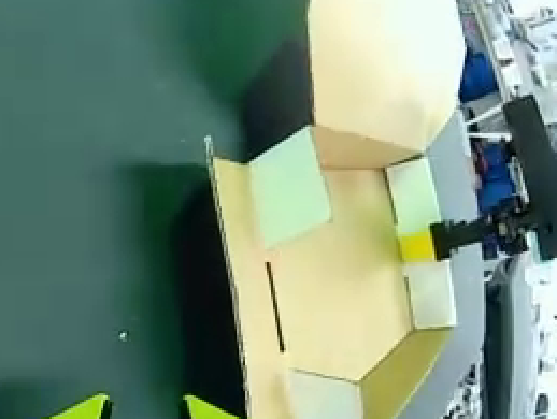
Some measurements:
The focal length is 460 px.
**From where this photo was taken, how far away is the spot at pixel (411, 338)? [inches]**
13.3 inches

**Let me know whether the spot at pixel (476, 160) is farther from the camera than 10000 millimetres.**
No

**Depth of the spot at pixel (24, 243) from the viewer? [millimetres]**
120 millimetres

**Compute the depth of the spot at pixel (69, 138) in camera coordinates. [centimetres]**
13.9 centimetres

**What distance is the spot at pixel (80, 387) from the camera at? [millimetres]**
126 millimetres

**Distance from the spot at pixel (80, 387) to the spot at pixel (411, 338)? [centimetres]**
27.4 centimetres

